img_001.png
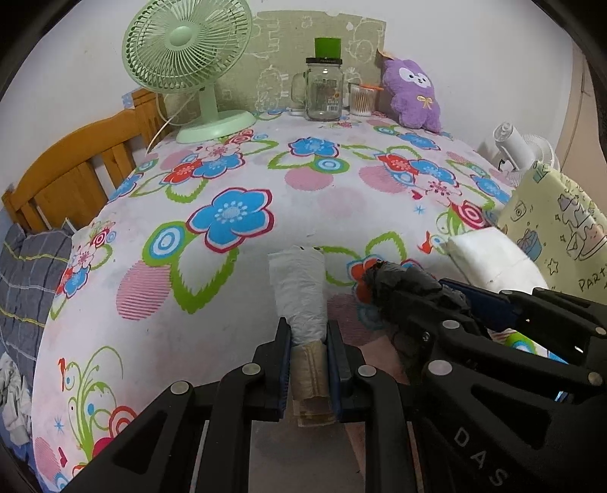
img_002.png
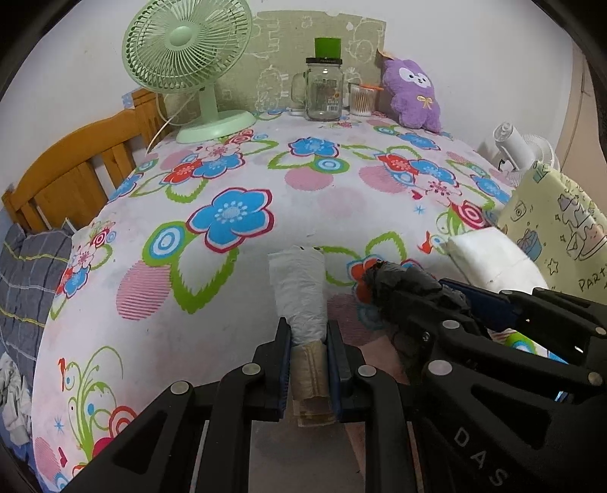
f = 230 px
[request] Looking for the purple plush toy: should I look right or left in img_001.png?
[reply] Right
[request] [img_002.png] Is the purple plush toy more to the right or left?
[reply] Right
